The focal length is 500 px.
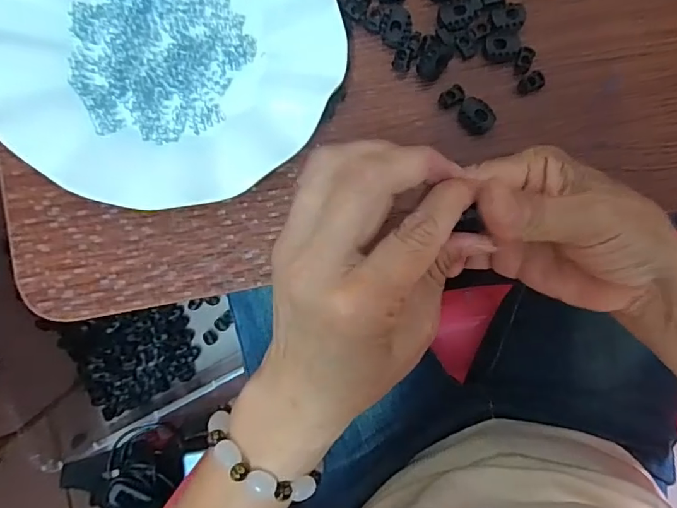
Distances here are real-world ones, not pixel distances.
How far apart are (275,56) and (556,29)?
6.89 inches

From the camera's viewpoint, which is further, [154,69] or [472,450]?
[472,450]

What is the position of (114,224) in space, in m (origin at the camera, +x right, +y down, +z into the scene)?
(-0.123, -0.017, 0.304)

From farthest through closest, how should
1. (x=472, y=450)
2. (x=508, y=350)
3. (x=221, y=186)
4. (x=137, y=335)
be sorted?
(x=137, y=335)
(x=508, y=350)
(x=472, y=450)
(x=221, y=186)

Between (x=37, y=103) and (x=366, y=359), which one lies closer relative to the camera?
(x=366, y=359)

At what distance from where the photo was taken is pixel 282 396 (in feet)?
0.750

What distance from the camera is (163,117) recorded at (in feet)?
0.973

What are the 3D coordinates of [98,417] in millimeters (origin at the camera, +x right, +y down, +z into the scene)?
(-334, 232, 780)

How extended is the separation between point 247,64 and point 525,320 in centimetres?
31.5

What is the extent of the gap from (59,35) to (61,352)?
606mm

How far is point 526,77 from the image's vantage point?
0.953 ft

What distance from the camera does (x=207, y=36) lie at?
299mm

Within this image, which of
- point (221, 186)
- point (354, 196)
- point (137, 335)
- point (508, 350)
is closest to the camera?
point (354, 196)

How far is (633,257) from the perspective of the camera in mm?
205

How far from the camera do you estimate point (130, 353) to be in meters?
0.790

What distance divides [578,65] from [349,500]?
35.1 cm

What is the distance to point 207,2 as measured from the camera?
30.0 cm

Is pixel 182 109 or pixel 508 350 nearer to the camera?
pixel 182 109

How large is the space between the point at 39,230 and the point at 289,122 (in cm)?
14.9

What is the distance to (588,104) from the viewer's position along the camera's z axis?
0.296m

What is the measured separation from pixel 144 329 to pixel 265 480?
606 mm

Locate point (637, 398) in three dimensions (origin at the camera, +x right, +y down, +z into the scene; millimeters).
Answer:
(252, 122, 391)

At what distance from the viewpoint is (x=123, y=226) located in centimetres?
30.5
